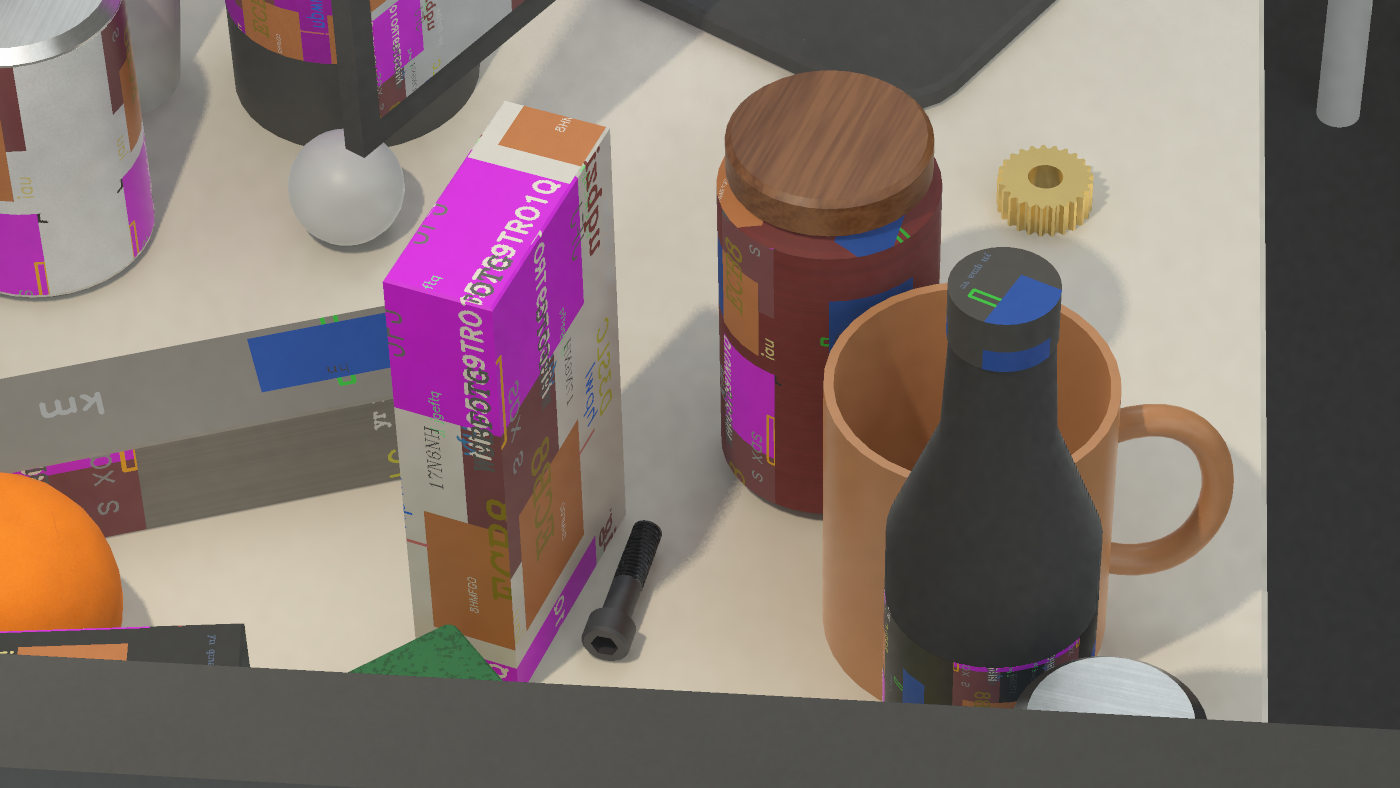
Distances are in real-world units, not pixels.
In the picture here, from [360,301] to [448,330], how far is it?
0.237m

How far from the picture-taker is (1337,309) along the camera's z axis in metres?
2.728

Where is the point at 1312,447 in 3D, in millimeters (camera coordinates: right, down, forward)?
(368, 32, 2642)

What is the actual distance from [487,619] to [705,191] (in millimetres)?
243

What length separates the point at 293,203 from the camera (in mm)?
1492

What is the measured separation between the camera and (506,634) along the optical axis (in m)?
1.339

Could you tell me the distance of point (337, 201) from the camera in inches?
58.32

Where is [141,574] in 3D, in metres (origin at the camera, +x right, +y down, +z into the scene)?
(-0.178, 0.057, 1.399)

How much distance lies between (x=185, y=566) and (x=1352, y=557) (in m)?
1.296

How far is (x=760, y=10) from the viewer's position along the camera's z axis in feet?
5.183

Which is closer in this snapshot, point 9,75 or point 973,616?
point 973,616

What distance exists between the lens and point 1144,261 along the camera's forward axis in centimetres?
149.6

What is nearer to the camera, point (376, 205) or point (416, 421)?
point (416, 421)

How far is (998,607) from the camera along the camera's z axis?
46.98 inches

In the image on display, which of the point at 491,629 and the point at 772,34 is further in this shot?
the point at 772,34

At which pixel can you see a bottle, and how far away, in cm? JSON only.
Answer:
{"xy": [992, 506], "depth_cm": 118.1}

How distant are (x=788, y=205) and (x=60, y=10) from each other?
26.7 cm

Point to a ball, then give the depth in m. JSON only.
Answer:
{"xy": [345, 190], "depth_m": 1.481}

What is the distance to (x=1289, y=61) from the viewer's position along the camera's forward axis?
2.898 m
